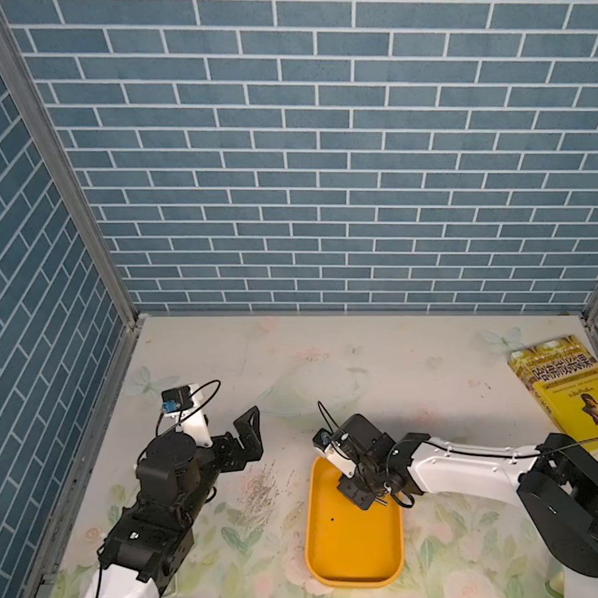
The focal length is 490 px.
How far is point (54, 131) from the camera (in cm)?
90.2
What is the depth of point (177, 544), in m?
0.561
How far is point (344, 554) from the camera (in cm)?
84.8
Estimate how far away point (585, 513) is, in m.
0.501
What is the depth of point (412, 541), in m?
0.875
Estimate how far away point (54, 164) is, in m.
0.926
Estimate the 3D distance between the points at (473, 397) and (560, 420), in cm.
18.2
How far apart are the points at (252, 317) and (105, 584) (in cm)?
83.6
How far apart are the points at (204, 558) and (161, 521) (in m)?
0.319
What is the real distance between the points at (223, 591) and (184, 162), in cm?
79.8
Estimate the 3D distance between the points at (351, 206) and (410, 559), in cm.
70.7
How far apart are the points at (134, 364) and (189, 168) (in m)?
0.463
